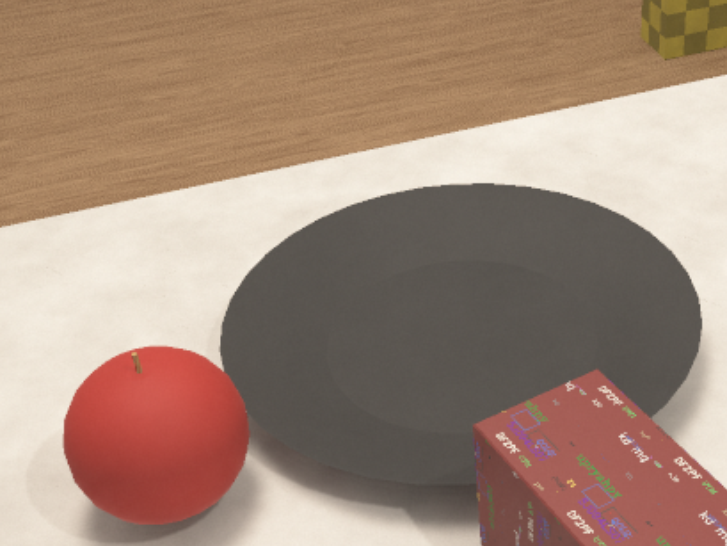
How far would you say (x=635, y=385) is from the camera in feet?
1.921

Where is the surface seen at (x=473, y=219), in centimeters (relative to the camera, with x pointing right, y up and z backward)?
(6.6, 3.2, -71.9)

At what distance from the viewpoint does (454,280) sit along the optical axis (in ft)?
2.261

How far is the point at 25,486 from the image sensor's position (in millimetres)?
597

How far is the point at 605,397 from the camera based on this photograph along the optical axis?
1.619 feet

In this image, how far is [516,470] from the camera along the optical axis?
0.466 meters

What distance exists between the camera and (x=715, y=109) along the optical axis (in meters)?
0.824

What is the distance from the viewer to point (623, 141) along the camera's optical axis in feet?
2.630

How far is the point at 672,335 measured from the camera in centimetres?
60.7
